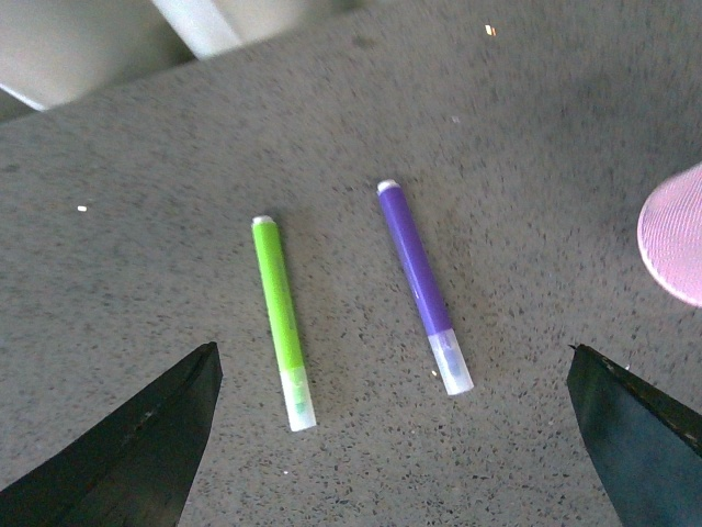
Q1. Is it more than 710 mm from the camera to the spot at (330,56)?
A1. no

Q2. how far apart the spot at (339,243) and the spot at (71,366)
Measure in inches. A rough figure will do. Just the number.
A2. 8

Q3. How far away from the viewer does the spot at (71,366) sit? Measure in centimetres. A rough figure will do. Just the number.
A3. 29

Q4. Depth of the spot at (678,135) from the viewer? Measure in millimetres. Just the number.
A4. 259

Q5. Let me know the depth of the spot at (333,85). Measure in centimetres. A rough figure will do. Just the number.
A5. 30

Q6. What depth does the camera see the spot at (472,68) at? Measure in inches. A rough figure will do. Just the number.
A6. 11

